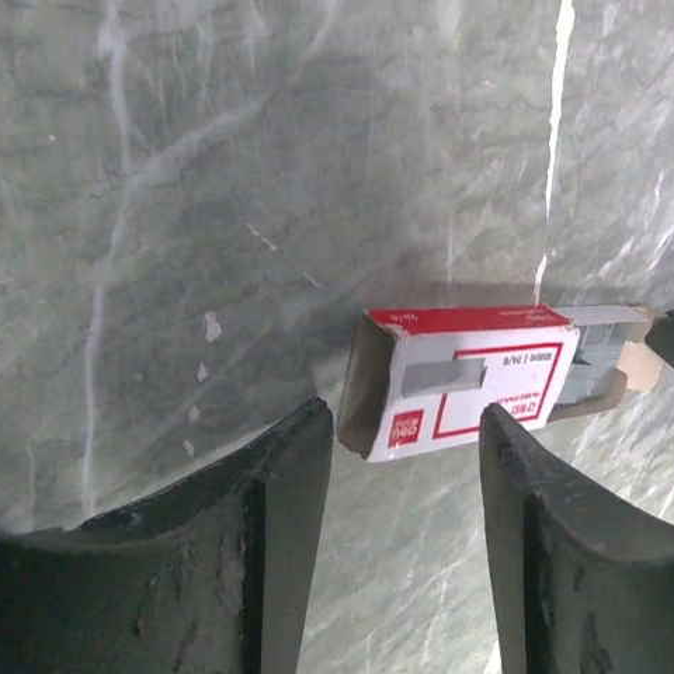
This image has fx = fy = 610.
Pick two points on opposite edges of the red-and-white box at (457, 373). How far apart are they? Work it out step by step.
True size ≈ 3.9 cm
Edge pixels: (456, 309), (460, 444)
Apparent size = sqrt((460 - 456)^2 + (444 - 309)^2) = 135 px
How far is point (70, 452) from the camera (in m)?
0.125
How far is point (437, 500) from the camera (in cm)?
20.6
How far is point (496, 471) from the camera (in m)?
0.123
